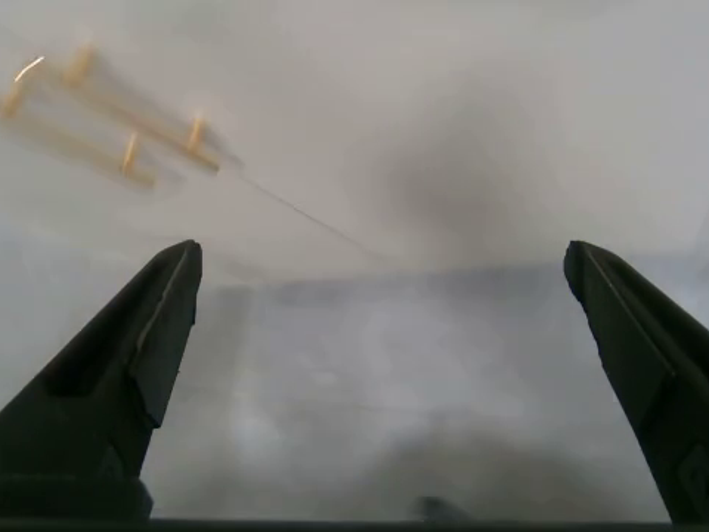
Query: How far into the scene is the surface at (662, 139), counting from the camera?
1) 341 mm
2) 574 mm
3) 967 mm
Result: 1
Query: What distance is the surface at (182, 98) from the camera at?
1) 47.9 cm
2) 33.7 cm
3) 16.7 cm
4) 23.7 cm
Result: 2
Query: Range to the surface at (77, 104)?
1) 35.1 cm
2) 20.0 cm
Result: 1
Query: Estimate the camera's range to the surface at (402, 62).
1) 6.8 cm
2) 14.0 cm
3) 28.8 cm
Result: 3
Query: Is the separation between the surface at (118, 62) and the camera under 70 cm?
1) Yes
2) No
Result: 1
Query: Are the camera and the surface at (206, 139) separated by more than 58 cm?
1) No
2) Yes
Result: 1
